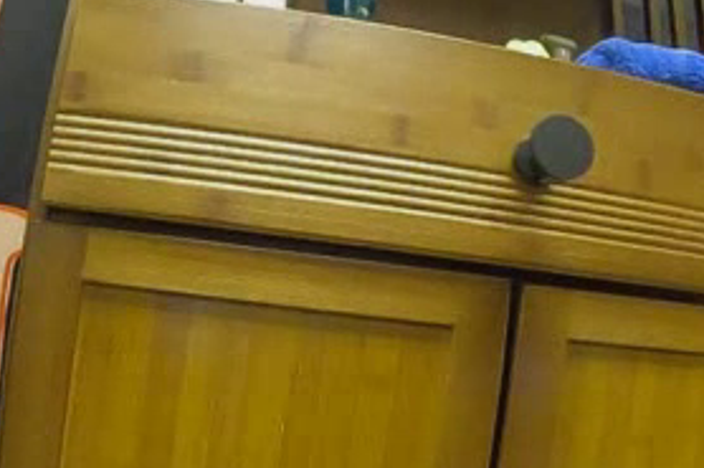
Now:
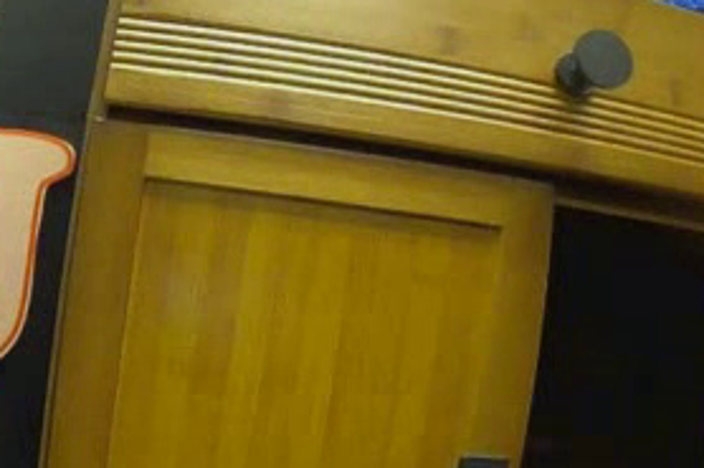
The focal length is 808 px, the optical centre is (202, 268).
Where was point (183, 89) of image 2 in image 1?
[121, 190]
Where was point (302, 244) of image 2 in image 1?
[243, 347]
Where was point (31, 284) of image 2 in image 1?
[0, 357]
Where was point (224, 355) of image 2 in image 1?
[164, 458]
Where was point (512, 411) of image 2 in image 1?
out of view
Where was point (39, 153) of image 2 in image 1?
[6, 225]
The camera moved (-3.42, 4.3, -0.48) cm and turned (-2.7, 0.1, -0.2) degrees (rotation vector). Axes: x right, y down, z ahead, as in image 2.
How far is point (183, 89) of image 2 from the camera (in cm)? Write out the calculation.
Same point in image 1: (121, 190)
Lens distortion: too large to triangulate
Estimated depth ≈ 43.5 cm
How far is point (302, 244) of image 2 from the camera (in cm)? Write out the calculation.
Same point in image 1: (243, 347)
Lens distortion: too large to triangulate
Estimated depth ≈ 44.4 cm
